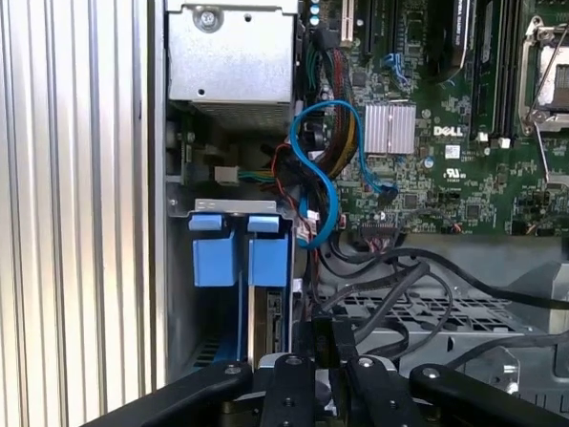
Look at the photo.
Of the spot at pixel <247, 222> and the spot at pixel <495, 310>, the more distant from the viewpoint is the spot at pixel <495, 310>.
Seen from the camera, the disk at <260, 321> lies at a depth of 8.5 inches.
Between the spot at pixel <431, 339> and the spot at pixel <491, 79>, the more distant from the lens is the spot at pixel <491, 79>.
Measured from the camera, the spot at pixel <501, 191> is 13.3 inches away.
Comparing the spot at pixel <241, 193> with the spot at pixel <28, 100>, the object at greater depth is the spot at pixel <28, 100>.
